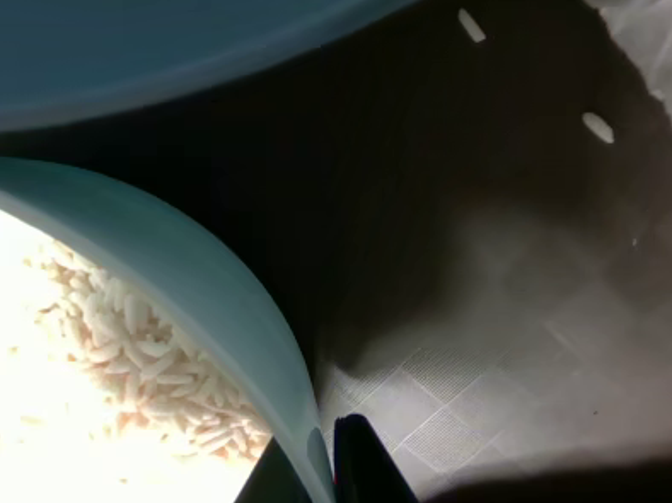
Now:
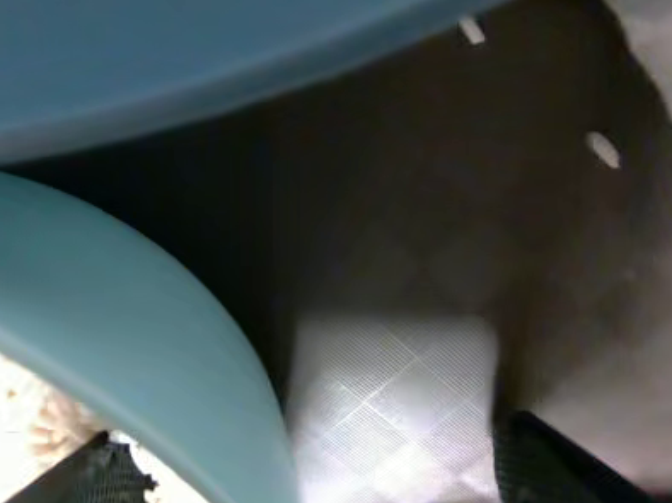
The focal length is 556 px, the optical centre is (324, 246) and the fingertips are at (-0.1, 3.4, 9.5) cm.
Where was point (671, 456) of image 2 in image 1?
out of view
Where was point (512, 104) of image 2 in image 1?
[516, 92]
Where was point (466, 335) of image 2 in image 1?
[491, 304]
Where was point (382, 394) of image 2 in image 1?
[414, 360]
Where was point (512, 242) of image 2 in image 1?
[527, 217]
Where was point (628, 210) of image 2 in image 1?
[628, 184]
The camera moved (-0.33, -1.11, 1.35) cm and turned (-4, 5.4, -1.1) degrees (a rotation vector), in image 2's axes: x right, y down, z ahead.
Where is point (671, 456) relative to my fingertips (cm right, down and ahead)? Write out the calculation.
Match in image 1: out of view, so can't triangulate
Depth ≈ 10.1 cm
Right of the camera = (x − centre x) × depth ÷ focal length = (671 − 324) × 10.1 ÷ 556 = 6.3 cm
Down from the camera = (y − centre y) × depth ÷ focal length = (456 − 246) × 10.1 ÷ 556 = 3.8 cm
From the fingertips = (right, down, depth) − fingertips = (6.3, 3.8, 10.1) − (-0.1, 3.4, 9.5) = (6.4, 0.4, 0.6) cm
Between the fingers? no
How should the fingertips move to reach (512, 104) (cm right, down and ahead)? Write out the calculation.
Match in image 1: (516, 92)
Lens distortion: small
With the camera's turn undone = (516, 92) rotated by (4, -5.4, 1.1) degrees = (466, 58)
Parallax in x = 466 − 512 = -46 px
Pixels from centre = 466 − 324 = 142 px
Depth = (focal length × move right − pixels from centre × move ahead) ÷ parallax = (556 × (-0.33) − 142 × 1.35) ÷ (-46) = (-183.48 − 191.7) ÷ (-46) = -375.18 ÷ (-46) = 8.2 cm
Right of the camera = (x − centre x) × depth ÷ focal length = (512 − 324) × 8.2 ÷ 556 = 2.8 cm
Down from the camera = (y − centre y) × depth ÷ focal length = (104 − 246) × 8.2 ÷ 556 = -2.1 cm
From the fingertips = (right, down, depth) − fingertips = (2.8, -2.1, 8.2) − (-0.1, 3.4, 9.5) = (2.9, -5.5, -1.3) cm
Between the fingers? no
